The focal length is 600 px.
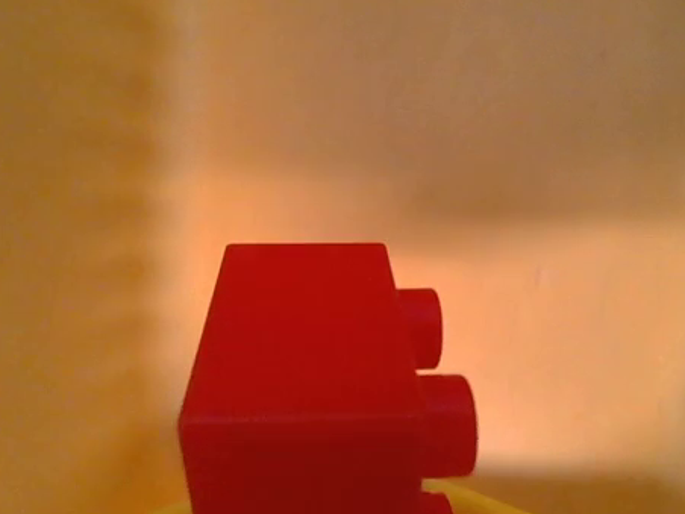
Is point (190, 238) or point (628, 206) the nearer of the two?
point (628, 206)

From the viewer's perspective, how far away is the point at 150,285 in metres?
0.159

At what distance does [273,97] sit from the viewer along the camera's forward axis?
0.500ft

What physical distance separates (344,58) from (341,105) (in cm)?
1.1

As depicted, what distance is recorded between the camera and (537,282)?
0.467 ft

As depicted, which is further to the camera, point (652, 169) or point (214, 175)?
point (214, 175)

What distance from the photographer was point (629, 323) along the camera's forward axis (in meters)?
0.138

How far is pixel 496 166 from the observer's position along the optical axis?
14.2cm

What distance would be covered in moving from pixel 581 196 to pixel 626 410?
52 millimetres

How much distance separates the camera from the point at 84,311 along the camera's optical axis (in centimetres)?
13.9

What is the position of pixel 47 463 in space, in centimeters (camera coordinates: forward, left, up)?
(13.2, 6.8, -4.7)

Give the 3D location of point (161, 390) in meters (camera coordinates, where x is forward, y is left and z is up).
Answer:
(0.165, 0.051, -0.038)

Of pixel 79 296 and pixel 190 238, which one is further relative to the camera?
pixel 190 238

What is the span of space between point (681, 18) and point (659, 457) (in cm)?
9.8

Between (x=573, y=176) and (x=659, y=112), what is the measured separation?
2.2 centimetres

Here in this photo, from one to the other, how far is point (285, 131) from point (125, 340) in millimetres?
69

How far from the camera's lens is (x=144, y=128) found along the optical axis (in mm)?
151

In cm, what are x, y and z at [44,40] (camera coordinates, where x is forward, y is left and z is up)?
(11.7, 5.9, 4.3)

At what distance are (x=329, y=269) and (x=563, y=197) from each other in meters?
0.088

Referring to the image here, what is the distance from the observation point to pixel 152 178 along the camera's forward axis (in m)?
0.155

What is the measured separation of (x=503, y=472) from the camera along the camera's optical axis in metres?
0.149
